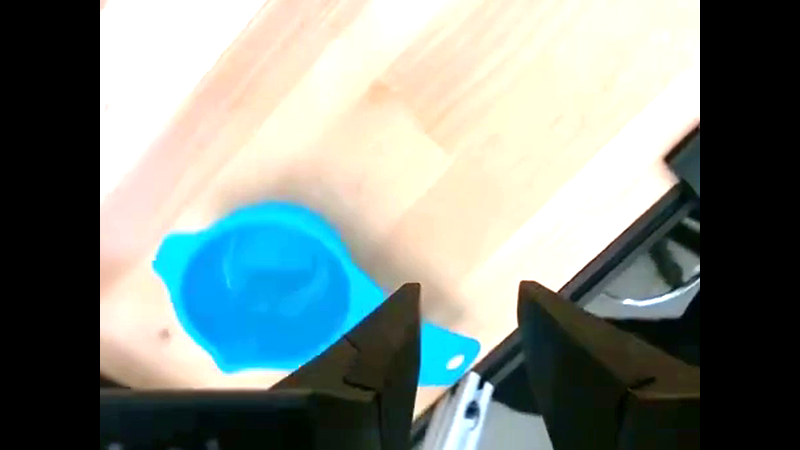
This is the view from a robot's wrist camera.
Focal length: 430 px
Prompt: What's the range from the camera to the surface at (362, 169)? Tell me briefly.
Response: Approximately 7.3 in.

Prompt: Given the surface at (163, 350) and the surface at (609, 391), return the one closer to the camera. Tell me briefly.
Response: The closer one is the surface at (609, 391).

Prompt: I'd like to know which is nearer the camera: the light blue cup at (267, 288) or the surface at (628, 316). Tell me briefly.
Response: The light blue cup at (267, 288) is in front.

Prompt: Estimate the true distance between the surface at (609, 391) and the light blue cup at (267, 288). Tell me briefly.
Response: The distance is about 6.2 in.

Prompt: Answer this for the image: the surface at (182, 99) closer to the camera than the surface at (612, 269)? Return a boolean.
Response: true

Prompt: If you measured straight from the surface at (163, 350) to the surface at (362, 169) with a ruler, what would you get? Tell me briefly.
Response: Best guess: 5.1 in.

